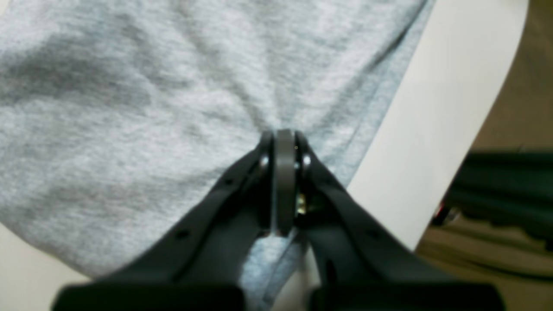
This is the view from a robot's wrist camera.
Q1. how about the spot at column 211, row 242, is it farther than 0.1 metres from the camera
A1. nope

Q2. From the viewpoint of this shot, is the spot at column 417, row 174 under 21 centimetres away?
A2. yep

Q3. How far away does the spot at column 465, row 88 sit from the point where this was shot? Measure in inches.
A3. 5 inches

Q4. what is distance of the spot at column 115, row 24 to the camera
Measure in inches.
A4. 5 inches

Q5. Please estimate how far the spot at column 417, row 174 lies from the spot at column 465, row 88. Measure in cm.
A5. 5 centimetres

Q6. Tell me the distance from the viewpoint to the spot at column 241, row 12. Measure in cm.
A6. 13 centimetres

